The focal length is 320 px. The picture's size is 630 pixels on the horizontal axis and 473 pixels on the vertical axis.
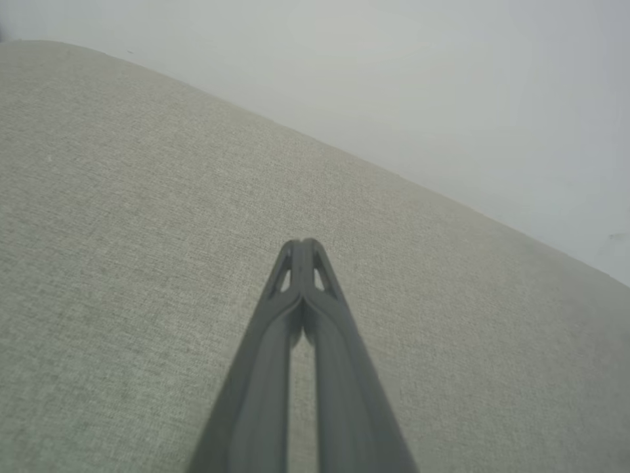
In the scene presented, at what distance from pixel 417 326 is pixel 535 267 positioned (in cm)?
26.8

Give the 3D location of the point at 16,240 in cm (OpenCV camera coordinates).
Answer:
(-17.3, 0.2, 18.0)

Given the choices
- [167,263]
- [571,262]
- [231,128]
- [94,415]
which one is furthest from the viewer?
[571,262]

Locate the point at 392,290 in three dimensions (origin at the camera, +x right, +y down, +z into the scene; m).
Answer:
(0.066, 0.045, 0.271)

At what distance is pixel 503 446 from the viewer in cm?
21.6

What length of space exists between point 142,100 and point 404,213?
320mm

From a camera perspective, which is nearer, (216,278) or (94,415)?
(94,415)

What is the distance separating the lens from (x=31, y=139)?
23.6 centimetres

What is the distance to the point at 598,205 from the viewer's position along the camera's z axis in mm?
685

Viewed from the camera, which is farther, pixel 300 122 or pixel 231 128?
pixel 300 122

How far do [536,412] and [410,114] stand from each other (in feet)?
1.72

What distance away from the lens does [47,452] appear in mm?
132

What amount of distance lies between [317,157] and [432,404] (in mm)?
294

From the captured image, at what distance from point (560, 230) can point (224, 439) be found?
905 mm

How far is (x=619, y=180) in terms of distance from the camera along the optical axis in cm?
64.3

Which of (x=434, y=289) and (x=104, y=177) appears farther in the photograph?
(x=434, y=289)

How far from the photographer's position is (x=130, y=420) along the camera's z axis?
0.492ft

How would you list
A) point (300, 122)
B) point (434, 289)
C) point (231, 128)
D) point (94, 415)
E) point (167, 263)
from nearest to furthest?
point (94, 415) → point (167, 263) → point (434, 289) → point (231, 128) → point (300, 122)

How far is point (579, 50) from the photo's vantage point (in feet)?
1.68

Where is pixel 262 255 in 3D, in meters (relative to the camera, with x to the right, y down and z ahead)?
(-0.039, 0.014, 0.242)

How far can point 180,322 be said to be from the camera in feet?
0.61

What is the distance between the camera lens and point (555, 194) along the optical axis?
68.1cm

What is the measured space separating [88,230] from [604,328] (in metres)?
0.53
